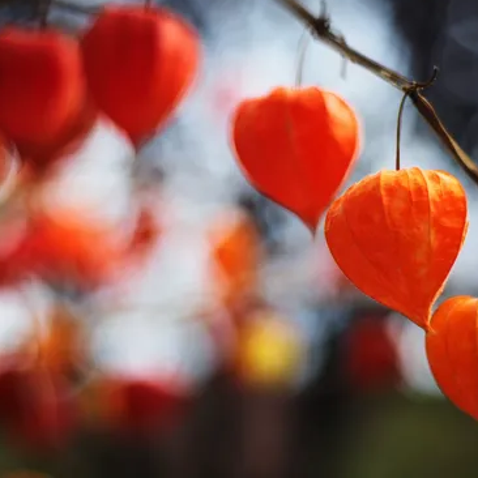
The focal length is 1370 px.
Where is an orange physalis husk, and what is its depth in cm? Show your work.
Location: (400, 237)
Edges: (388, 306), (412, 167)
Apparent size = √((412 - 388)² + (306 - 167)²) = 141 px
Actual size ≈ 4.2 cm
Depth = focal length × actual size / apparent size = 1370 × 4.2 / 141 = 40.8 cm
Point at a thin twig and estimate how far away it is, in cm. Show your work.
Location: (398, 129)
Edges: (396, 169), (402, 94)
Apparent size = √((402 - 396)² + (169 - 94)²) = 75 px
Actual size ≈ 2.5 cm
Depth = focal length × actual size / apparent size = 1370 × 2.5 / 75 = 45.7 cm
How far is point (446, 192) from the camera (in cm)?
41.0
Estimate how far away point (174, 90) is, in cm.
53.1
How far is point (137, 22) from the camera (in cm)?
52.3
